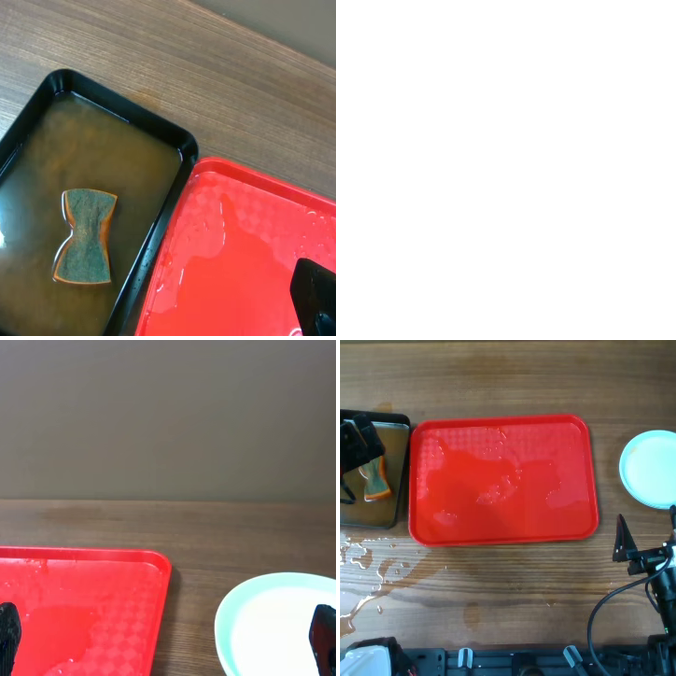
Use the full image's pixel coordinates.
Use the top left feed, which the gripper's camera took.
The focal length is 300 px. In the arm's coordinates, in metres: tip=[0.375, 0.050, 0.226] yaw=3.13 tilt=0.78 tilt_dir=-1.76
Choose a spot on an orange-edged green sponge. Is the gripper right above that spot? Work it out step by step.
Orange-edged green sponge: at (84, 236)
Spot straight below the gripper: (100, 268)
Gap right in the image ≈ -0.017 m
Gap up in the image ≈ 0.030 m
Image right, in the arm's axes = (cos(yaw), sin(yaw)) = (cos(3.13), sin(3.13)) = (-1.000, 0.012)
Image up, in the arm's axes = (-sin(yaw), cos(yaw)) = (-0.012, -1.000)
Move = gap right × image right + gap up × image up = -0.017 × (-1.000, 0.012) + 0.030 × (-0.012, -1.000) = (0.017, -0.030) m
Goal = tip + move = (0.375, 0.050) + (0.017, -0.030) = (0.392, 0.020) m
Length of the move = √(0.017² + (-0.030)²) = 0.034 m
Lined up (within 0.02 m)? 0.034 ≥ 0.02, so no
